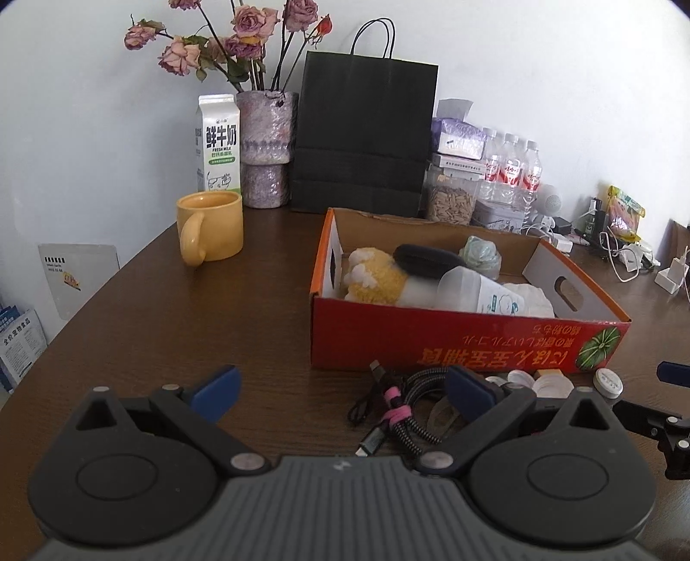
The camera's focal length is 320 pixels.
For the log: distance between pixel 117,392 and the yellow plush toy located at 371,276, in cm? Pixel 117,392 and the yellow plush toy located at 371,276 sit about 24.8 centimeters from each other.
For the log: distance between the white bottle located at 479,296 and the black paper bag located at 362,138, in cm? The white bottle located at 479,296 and the black paper bag located at 362,138 sit about 43.3 centimeters from each other.
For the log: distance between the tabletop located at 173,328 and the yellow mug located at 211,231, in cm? The tabletop located at 173,328 and the yellow mug located at 211,231 sit about 15.4 centimeters from each other.
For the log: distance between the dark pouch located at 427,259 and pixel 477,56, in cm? The dark pouch located at 427,259 and pixel 477,56 sit about 61.5 centimeters from each other.
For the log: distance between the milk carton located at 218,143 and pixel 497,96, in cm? The milk carton located at 218,143 and pixel 497,96 sit about 62.7 centimeters from each other.
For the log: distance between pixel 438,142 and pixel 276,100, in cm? Pixel 438,142 and pixel 276,100 sit about 31.3 centimeters from each other.
